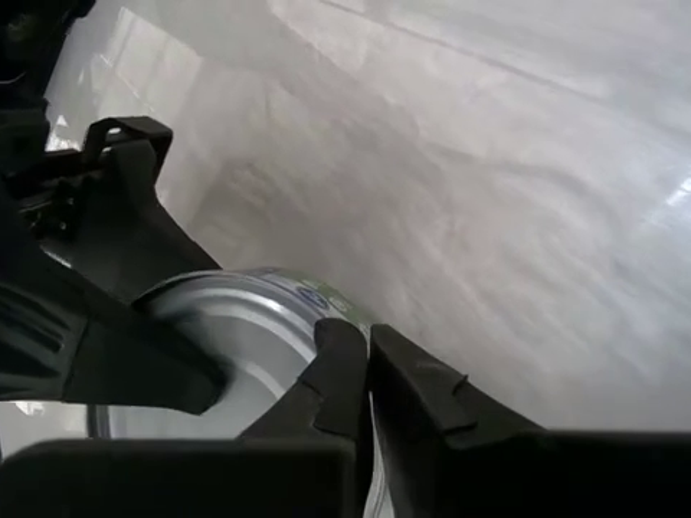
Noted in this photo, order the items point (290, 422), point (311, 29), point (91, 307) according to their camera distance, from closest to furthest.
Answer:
point (290, 422) < point (91, 307) < point (311, 29)

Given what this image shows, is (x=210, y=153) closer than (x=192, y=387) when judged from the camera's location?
No

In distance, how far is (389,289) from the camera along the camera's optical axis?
14.9 centimetres

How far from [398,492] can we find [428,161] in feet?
0.32

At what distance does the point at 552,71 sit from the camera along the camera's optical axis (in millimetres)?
126

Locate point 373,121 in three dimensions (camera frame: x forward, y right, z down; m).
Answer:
(0.161, 0.010, -0.048)

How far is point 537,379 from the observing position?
118 mm

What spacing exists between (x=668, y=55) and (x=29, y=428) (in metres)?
0.39

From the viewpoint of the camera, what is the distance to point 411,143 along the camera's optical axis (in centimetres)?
15.0

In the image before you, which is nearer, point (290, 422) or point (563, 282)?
point (290, 422)

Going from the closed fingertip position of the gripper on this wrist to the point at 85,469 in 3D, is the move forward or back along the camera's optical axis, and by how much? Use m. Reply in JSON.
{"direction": "back", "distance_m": 0.076}

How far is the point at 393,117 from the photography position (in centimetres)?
15.6

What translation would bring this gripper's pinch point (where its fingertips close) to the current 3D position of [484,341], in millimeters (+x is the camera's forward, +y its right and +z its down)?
(18, 33, 3)

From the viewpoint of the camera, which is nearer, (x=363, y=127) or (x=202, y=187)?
(x=363, y=127)

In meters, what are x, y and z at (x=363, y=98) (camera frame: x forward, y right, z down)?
(0.166, 0.006, -0.057)

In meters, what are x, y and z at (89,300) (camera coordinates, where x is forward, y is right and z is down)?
(0.111, -0.064, 0.010)

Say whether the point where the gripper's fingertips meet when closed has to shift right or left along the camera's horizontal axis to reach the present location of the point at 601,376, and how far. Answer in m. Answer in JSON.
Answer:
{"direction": "right", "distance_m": 0.055}

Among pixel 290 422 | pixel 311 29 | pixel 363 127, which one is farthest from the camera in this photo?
pixel 311 29

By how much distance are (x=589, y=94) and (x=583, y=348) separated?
64mm

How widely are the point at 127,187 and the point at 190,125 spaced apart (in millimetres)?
92

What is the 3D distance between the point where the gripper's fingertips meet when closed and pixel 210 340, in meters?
0.04

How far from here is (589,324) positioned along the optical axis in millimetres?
113

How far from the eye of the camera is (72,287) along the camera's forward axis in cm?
11.0

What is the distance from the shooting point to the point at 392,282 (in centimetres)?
14.8

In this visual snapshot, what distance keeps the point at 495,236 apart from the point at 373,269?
0.136 feet

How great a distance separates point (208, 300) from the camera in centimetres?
11.8

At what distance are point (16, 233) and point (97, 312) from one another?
26 mm
